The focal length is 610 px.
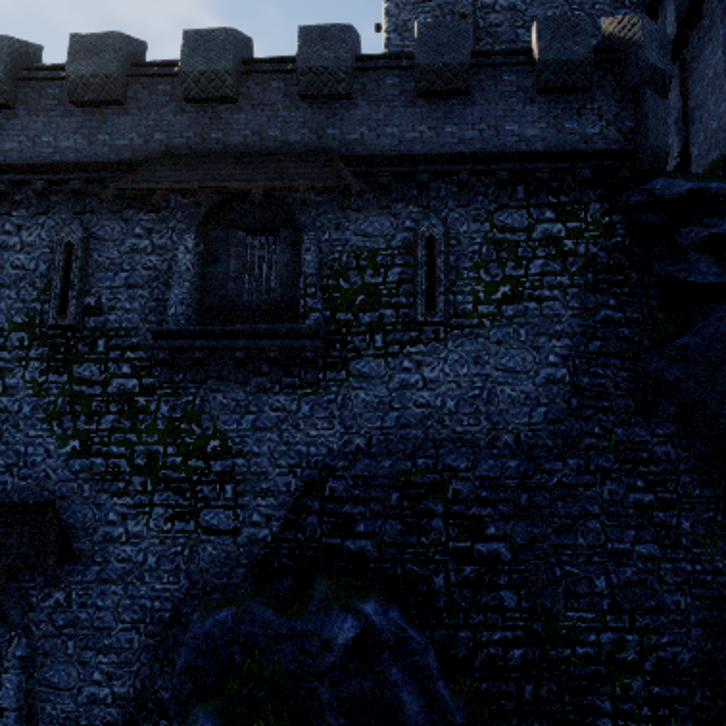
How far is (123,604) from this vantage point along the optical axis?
15779 millimetres

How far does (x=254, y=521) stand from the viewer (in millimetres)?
15324

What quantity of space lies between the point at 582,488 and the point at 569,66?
10096 millimetres

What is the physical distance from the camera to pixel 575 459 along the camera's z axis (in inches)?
536

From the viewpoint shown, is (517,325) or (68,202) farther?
(68,202)

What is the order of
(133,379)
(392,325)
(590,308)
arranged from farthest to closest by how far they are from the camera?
(133,379)
(392,325)
(590,308)

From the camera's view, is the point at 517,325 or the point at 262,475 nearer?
the point at 517,325

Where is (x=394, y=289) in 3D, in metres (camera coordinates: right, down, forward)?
(0.86, -1.84, 15.21)

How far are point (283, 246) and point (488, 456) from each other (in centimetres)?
749

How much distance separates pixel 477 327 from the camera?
48.1 feet

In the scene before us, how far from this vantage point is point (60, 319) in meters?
16.8

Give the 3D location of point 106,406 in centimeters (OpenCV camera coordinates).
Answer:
(-613, 101, 1645)

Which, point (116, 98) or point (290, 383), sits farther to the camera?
point (116, 98)

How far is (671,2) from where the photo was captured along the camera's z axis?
17516 millimetres

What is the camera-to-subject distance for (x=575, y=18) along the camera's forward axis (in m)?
14.0

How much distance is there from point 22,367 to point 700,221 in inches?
660

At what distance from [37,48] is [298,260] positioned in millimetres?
9657

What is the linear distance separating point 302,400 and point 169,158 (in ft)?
23.1

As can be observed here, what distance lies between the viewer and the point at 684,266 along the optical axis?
12.7 metres

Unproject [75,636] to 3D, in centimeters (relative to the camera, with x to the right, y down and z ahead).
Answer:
(-646, 629, 1594)

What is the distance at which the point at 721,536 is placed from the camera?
12323mm

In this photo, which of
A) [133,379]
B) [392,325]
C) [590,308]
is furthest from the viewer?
[133,379]

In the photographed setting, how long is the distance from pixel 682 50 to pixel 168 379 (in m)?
17.0
